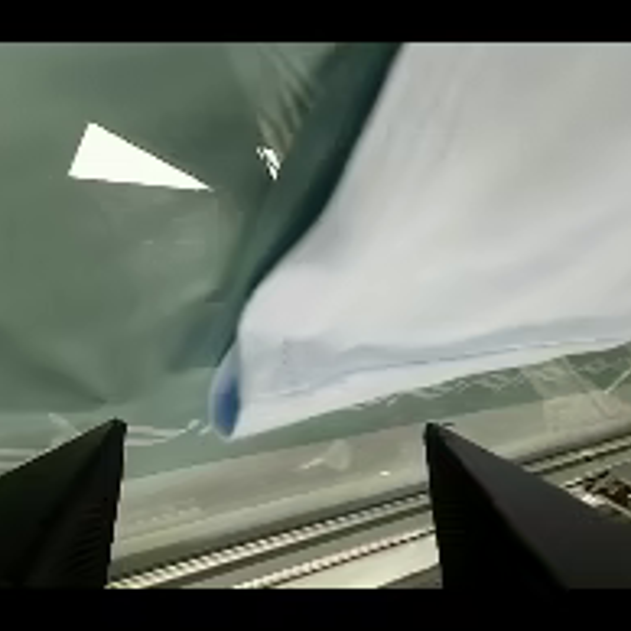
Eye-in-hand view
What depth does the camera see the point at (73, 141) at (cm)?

approximately 13.2 cm

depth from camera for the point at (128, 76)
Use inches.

approximately 5.1 in

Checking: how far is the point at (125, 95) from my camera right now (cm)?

approximately 13.1 cm

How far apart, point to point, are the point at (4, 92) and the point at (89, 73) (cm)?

approximately 1.4 cm

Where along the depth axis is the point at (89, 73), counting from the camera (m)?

approximately 0.125 m

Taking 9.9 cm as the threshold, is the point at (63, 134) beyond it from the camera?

yes

